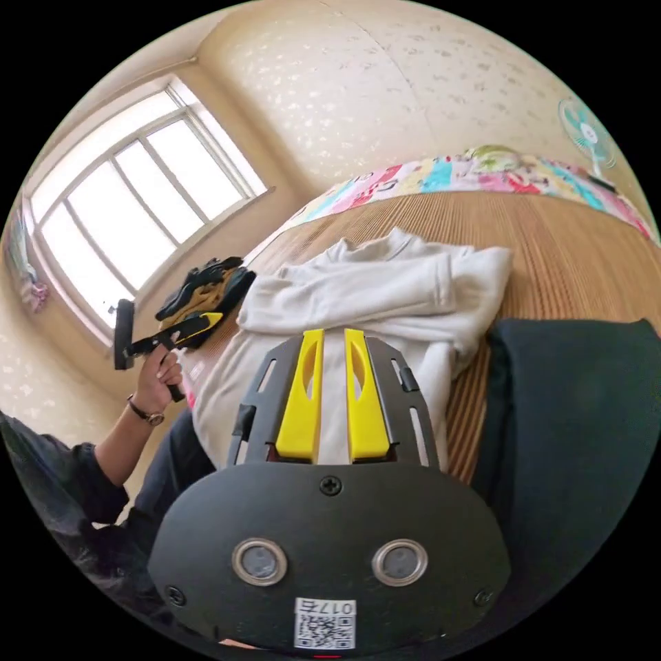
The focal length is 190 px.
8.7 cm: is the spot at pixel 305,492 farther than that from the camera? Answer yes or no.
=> No.
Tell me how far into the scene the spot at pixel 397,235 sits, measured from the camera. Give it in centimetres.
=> 32.8
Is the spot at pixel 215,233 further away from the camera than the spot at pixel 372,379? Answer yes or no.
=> Yes.
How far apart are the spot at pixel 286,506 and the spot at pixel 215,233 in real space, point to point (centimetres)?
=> 170.3
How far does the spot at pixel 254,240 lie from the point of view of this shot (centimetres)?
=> 142.1
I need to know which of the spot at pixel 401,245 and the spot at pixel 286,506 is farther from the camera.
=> spot at pixel 401,245
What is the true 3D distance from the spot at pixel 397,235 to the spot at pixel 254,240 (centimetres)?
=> 147.2
